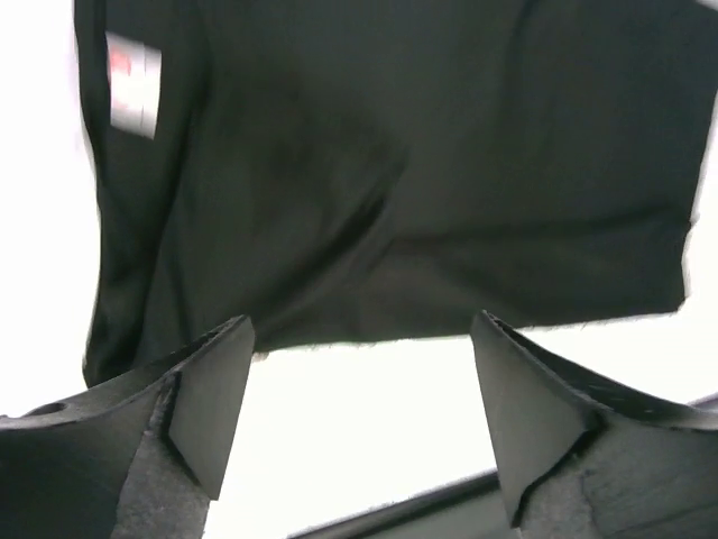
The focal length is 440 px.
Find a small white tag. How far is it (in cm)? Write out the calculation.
Pixel: (132, 84)
Endpoints: (134, 40), (134, 133)
Span in the image = 133 - 40 = 93 px
True span ≈ 4.8 cm
Distance from the camera = focal length × true span / span in the image = 440 × 4.8 / 93 = 22.7 cm
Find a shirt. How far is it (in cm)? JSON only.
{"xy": [393, 168], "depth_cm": 31.7}
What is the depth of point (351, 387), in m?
0.333
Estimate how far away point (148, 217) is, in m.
0.247
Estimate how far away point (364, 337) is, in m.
0.329
